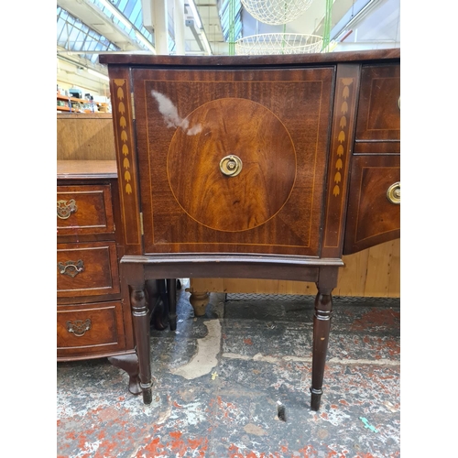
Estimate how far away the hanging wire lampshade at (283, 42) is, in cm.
130.4
